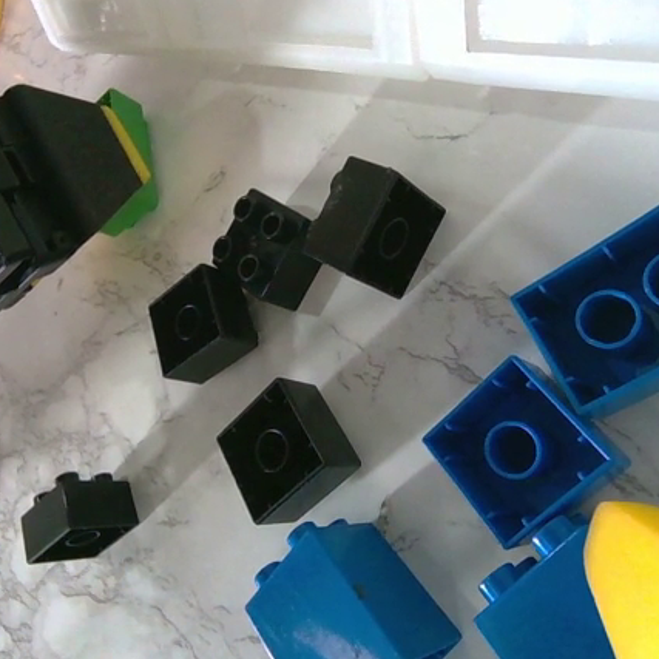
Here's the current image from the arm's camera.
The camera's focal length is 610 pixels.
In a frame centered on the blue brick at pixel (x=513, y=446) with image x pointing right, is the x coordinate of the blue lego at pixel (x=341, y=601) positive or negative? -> negative
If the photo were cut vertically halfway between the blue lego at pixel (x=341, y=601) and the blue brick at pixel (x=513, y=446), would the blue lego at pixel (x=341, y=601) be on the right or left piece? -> left
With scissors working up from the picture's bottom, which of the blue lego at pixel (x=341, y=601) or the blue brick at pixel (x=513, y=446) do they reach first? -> the blue lego
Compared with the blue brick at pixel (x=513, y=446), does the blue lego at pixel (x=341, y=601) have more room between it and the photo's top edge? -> yes
